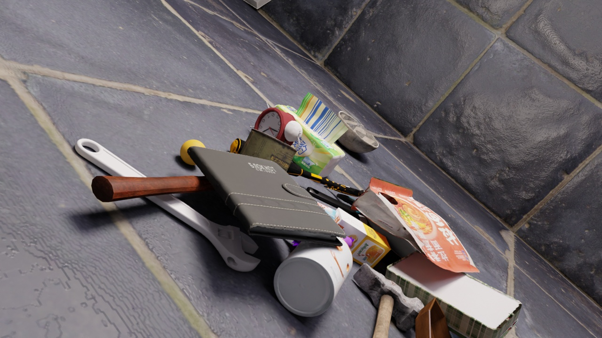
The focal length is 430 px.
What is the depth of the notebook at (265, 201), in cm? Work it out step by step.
Edges: (188, 149), (340, 245)
Actual size parallel to the image plane ~ 25.0 cm
Apparent size = sqrt((340 - 188)**2 + (245 - 149)**2) = 180 px
Depth = focal length * actual size / apparent size = 430 * 25.0 / 180 = 59.7 cm
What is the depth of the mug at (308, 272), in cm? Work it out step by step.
Edges: (312, 243), (312, 317)
Actual size parallel to the image plane ~ 9.9 cm
Apparent size = 317 - 243 = 74 px
Depth = focal length * actual size / apparent size = 430 * 9.9 / 74 = 57.5 cm
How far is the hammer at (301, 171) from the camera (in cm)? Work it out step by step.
Edges: (231, 144), (363, 192)
Actual size parallel to the image plane ~ 28.9 cm
Apparent size = sqrt((363 - 231)**2 + (192 - 144)**2) = 140 px
Depth = focal length * actual size / apparent size = 430 * 28.9 / 140 = 88.8 cm
